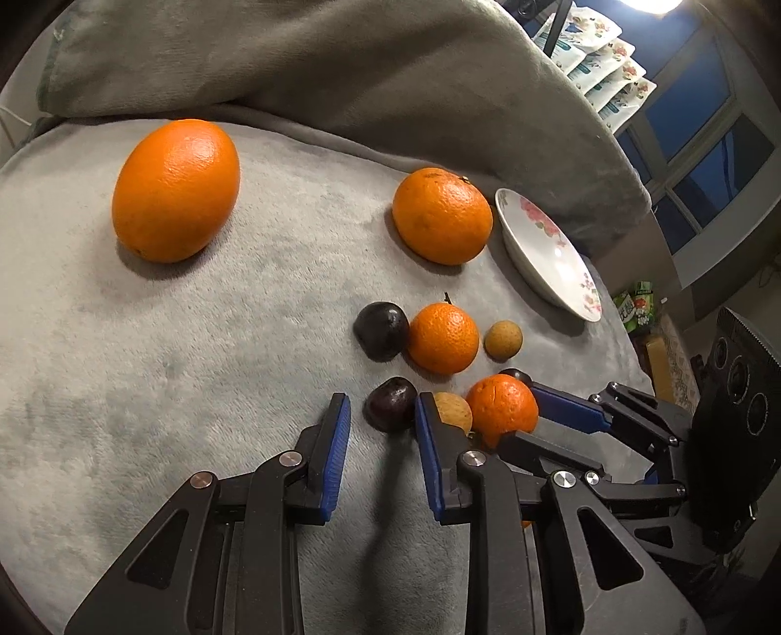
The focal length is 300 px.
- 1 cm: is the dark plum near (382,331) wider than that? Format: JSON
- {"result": true}
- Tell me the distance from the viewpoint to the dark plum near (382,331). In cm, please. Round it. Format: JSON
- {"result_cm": 14}
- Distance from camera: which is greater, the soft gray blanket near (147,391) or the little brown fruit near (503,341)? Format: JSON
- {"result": "little brown fruit"}
